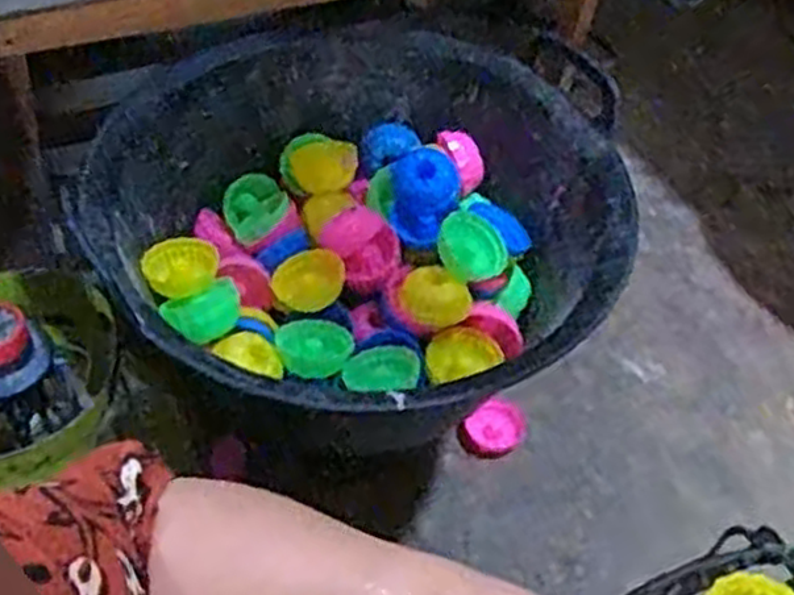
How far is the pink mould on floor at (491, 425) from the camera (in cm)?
96.1
